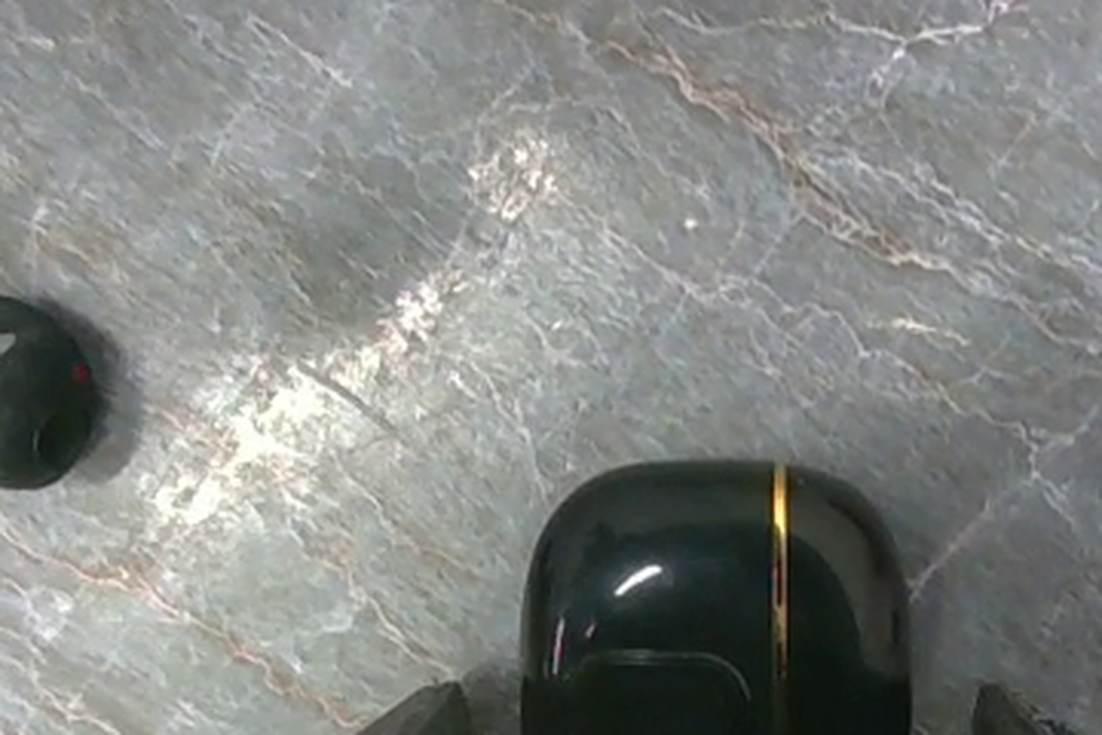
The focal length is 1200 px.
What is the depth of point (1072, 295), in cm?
14.6
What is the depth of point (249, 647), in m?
0.153
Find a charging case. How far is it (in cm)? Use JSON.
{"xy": [681, 626], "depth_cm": 12.8}
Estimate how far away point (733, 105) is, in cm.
14.4
